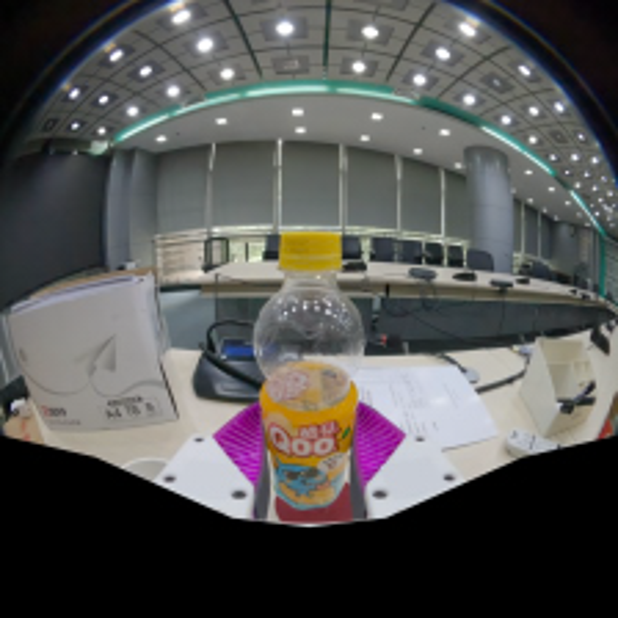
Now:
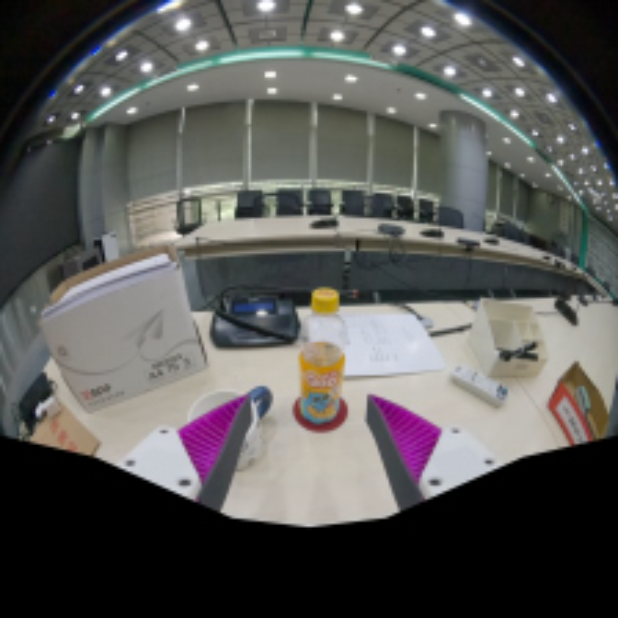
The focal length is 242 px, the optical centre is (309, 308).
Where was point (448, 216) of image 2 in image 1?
[478, 260]
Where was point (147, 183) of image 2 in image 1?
[176, 217]
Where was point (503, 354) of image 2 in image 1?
[565, 406]
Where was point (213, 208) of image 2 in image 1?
[241, 249]
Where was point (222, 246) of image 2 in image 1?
[241, 286]
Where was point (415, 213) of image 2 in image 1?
[444, 260]
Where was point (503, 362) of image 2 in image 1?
[563, 416]
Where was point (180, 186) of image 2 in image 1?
[209, 224]
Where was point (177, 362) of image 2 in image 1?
[138, 405]
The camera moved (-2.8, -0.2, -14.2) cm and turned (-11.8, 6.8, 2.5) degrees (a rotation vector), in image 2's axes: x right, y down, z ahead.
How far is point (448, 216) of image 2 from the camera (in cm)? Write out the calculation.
Match in image 1: (478, 260)
Lens distortion: too large to triangulate
Depth by eye ≈ 286.2 cm
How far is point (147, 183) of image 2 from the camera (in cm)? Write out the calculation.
Match in image 1: (176, 217)
Lens distortion: too large to triangulate
Depth by eye ≈ 353.4 cm
